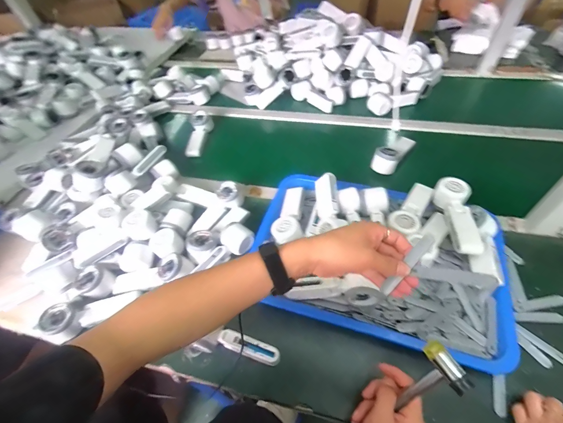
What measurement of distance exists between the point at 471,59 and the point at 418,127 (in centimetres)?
54.0

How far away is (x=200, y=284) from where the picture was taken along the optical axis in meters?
0.33

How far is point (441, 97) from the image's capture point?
3.723 feet

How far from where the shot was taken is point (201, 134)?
94.4cm

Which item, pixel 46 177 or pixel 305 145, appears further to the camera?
pixel 305 145

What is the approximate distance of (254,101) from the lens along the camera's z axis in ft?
3.36

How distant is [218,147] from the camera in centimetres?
115.3

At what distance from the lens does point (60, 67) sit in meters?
1.32

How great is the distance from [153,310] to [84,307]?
36.7 centimetres

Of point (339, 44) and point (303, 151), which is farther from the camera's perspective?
point (303, 151)

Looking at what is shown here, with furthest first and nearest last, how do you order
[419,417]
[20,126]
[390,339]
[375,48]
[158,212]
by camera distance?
1. [20,126]
2. [375,48]
3. [158,212]
4. [390,339]
5. [419,417]

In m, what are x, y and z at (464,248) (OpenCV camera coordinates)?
(0.331, 0.067, 0.490)

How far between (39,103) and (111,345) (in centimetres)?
137.8

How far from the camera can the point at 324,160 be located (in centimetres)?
150.0

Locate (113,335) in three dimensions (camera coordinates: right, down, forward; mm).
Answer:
(-175, 130, 291)

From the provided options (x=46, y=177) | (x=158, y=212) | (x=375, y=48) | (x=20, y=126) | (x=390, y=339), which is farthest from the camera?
(x=20, y=126)

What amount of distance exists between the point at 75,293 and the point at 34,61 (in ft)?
4.69

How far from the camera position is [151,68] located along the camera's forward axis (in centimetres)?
140.0

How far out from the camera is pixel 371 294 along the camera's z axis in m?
0.46

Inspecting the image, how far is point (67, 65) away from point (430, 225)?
1.67 metres

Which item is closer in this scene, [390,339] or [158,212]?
[390,339]

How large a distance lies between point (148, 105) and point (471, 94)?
1.29 metres

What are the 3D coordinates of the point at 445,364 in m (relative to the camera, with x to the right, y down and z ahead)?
(0.196, 0.182, 0.326)
